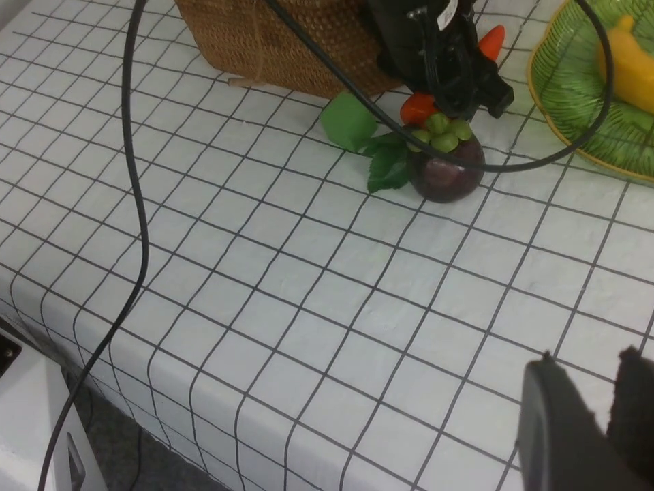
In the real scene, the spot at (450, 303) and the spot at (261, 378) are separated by 6.2 inches, point to point.
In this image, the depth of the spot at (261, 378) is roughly 18.9 inches.
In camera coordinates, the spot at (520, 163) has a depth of 20.2 inches.
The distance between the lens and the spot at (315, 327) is 19.2 inches.
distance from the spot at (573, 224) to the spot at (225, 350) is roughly 11.4 inches
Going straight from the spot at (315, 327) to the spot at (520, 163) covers 8.6 inches.
